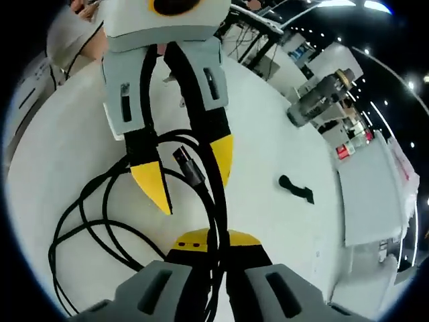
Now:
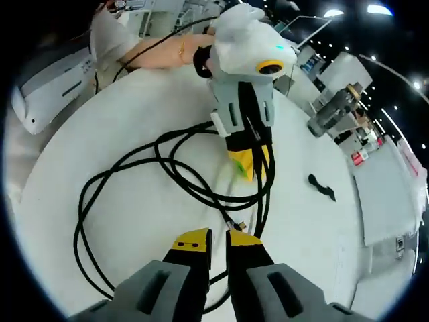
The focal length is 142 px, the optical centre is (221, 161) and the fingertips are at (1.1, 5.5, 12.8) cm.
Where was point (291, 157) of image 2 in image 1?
[260, 153]
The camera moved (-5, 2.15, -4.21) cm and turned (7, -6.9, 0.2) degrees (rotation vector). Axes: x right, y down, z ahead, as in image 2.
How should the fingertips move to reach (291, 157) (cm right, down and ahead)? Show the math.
Match in image 1: (260, 153)
Lens distortion: small
Without the rotation = (260, 153) rotated by (-7, 6.9, -0.2) degrees = (279, 170)
Disparity in y = 170 - 157 = 13 px
Pixels from centre = 170 - 161 = 9 px
Depth = (focal length * move down - pixels from centre * move ahead) / disparity = (142 * 2.15 - 9 * (-4.21)) / 13 = (305.3 - (-37.89)) / 13 = 343.19 / 13 = 26.4 cm
Right of the camera ~ 14.2 cm
Down from the camera ~ -0.8 cm
From the fingertips = (right, down, depth) - fingertips = (14.2, -0.8, 26.4) - (1.1, 5.5, 12.8) = (13.1, -6.3, 13.6) cm
Would closing now pinch that exact spot? no
